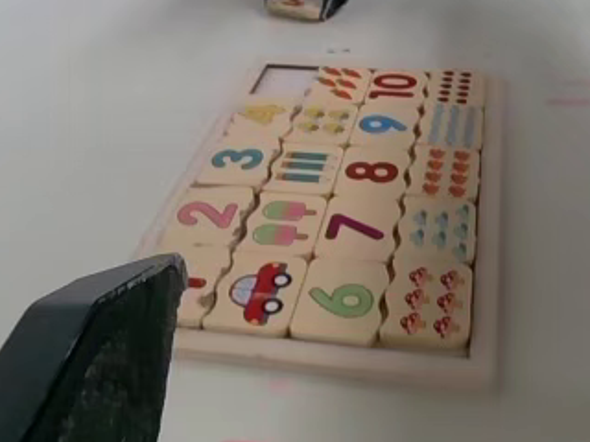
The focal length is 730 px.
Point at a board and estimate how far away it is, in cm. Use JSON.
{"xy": [360, 264], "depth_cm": 25.3}
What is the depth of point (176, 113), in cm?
34.4
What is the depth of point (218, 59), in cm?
38.9
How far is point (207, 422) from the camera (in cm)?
20.7
